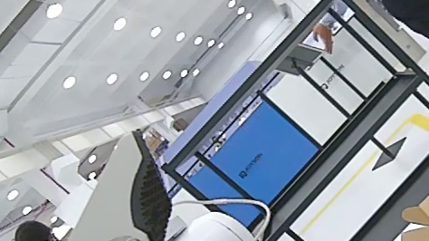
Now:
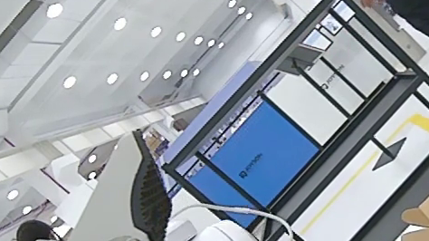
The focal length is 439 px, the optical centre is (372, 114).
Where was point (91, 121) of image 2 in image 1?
[91, 122]
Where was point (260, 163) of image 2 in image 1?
[259, 163]
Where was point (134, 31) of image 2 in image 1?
[134, 31]
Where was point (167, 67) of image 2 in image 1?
[167, 67]
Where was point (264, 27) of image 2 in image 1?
[264, 27]
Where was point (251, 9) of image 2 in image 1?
[250, 9]
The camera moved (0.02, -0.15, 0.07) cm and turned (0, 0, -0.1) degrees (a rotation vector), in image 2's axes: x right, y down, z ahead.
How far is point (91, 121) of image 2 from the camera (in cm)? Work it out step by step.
Same point in image 1: (91, 122)
Lens distortion: small
Corrected for the turn = (91, 122) rotated by (0, 0, 0.1) degrees = (91, 122)
Shift in y = 122 - 121 = 1 px, too small to triangulate
Depth ~ 570.2 cm
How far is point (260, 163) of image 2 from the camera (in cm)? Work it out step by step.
Same point in image 1: (259, 163)
Lens distortion: small
Corrected for the turn = (259, 163) rotated by (0, 0, 0.1) degrees = (259, 163)
Shift in x = 259 - 260 = -1 px, too small to triangulate
Depth ~ 306.5 cm
